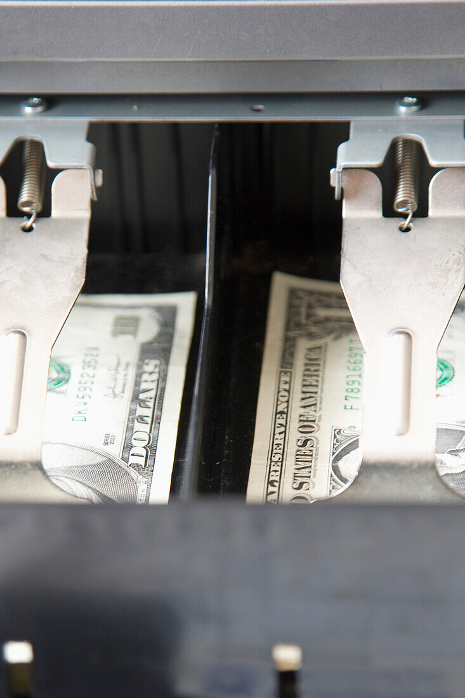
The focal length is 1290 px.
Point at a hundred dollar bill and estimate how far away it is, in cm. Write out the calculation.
Location: (118, 396)
Endpoints: (97, 500), (139, 295)
Size in pixels = √((139 − 97)² + (500 − 295)²) = 209 px
Actual size ≈ 6.0 cm
Depth = focal length × actual size / size in pixels = 1290 × 6.0 / 209 = 37.0 cm
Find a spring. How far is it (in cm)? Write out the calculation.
Location: (406, 180)
Endpoints: (405, 231), (407, 139)
Size in pixels = √((407 − 405)² + (231 − 139)²) = 92 px
Actual size ≈ 2.4 cm
Depth = focal length × actual size / size in pixels = 1290 × 2.4 / 92 = 33.7 cm
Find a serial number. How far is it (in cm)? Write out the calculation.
Location: (354, 375)
Endpoints: (352, 409), (355, 339)
Size in pixels = √((355 − 352)² + (409 − 339)²) = 70 px
Actual size ≈ 2.0 cm
Depth = focal length × actual size / size in pixels = 1290 × 2.0 / 70 = 36.9 cm
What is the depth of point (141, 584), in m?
0.27
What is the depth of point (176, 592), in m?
0.27
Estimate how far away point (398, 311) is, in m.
0.32
